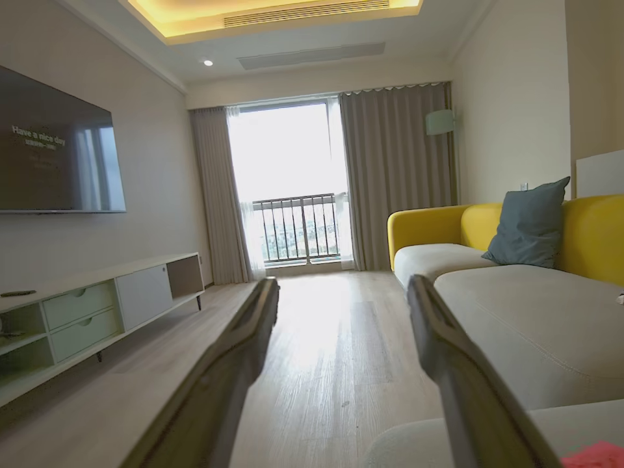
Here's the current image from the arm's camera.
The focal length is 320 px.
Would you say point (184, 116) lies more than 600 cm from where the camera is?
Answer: No
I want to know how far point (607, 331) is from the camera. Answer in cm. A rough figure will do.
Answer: Approximately 66 cm.
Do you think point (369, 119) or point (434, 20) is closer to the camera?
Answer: Point (434, 20), I think.
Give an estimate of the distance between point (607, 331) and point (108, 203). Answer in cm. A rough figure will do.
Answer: Looks like 238 cm.
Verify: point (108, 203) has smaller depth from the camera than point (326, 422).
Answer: No
